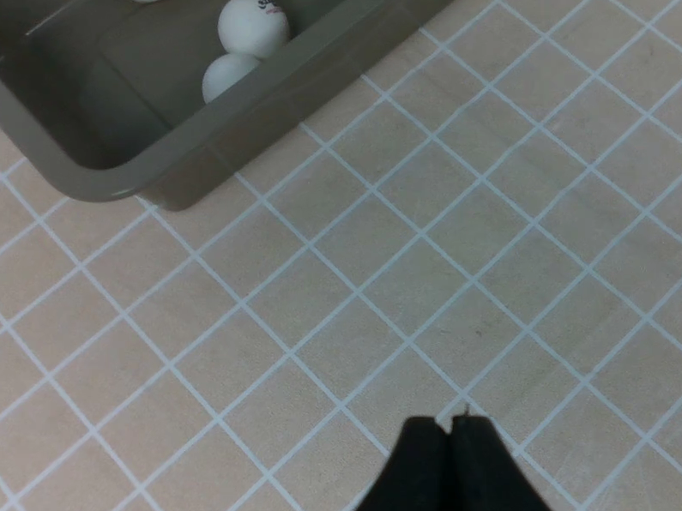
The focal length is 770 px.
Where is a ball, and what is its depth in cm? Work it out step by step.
Pixel: (253, 25)
Edge pixels: (219, 18), (289, 32)
Span in the image = sqrt((289 - 219)^2 + (32 - 18)^2) = 71 px
Physical span ≈ 3.9 cm
Depth = focal length * physical span / span in the image = 770 * 3.9 / 71 = 42.3 cm
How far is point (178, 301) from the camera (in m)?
0.411
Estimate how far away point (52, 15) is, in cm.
47.8
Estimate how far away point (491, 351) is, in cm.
39.8
